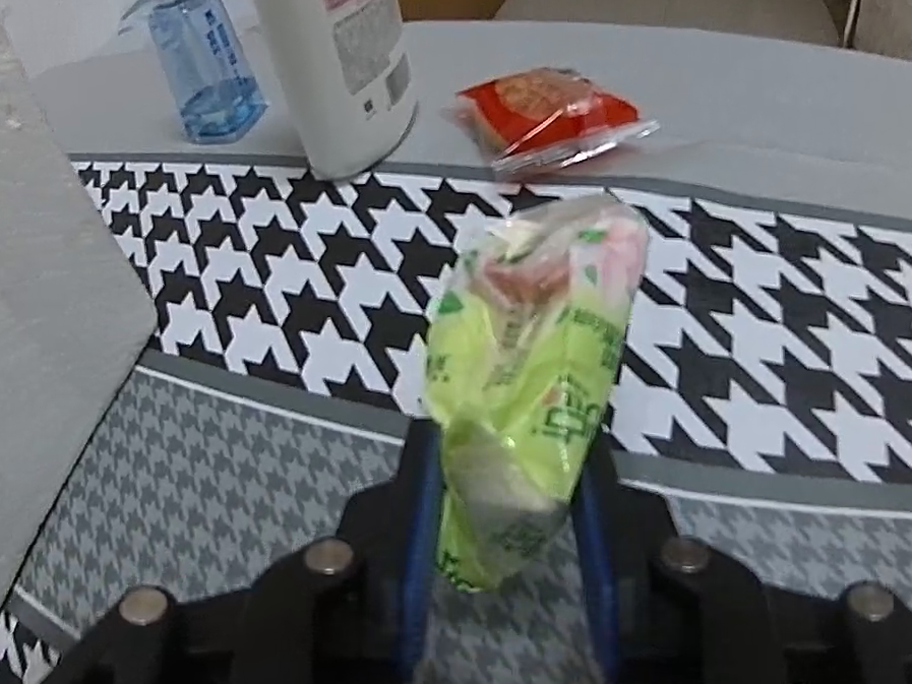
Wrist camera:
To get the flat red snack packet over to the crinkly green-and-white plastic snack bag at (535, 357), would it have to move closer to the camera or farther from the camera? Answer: closer
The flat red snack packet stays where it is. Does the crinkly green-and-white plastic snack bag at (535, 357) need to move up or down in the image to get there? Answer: up
